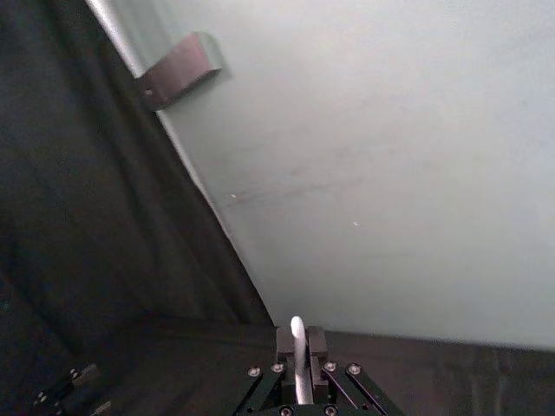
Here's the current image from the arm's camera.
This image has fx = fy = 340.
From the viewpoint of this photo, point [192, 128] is 91.1 centimeters away.
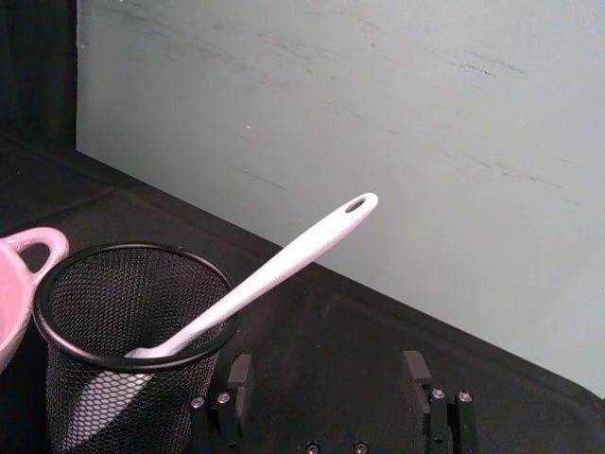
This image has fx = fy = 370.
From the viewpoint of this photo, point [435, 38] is 58.4 centimeters away.
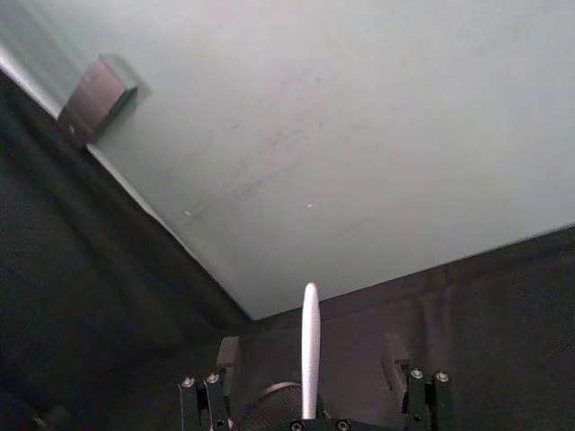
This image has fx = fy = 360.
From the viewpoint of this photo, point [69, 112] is 84.2 centimeters away.
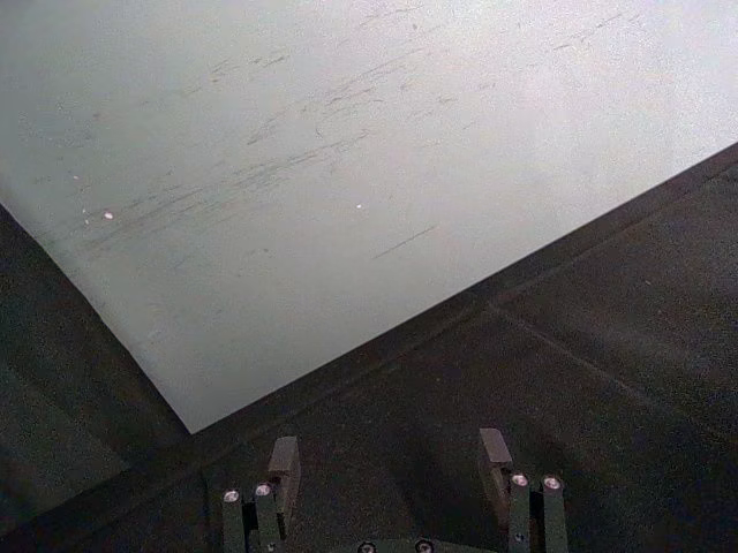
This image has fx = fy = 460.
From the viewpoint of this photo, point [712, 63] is 86.5 centimeters away.
